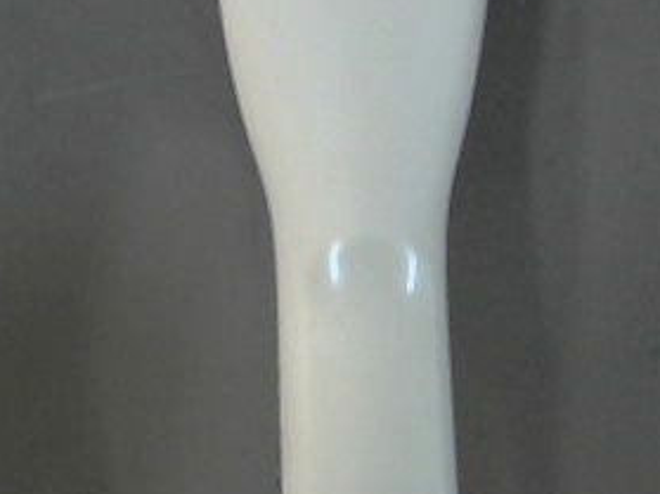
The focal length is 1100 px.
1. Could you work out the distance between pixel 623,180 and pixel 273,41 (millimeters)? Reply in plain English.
Somewhere around 86 mm.
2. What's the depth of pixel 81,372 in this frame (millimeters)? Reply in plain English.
Roughly 206 mm.
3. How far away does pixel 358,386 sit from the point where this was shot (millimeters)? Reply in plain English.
146 mm.
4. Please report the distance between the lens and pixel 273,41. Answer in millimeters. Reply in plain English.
The camera is 149 mm from pixel 273,41.
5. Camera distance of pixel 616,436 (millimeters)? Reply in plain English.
Depth: 213 mm.
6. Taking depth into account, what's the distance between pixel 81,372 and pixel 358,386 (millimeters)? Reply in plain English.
The distance is about 80 mm.
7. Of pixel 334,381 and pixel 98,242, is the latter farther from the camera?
Yes.
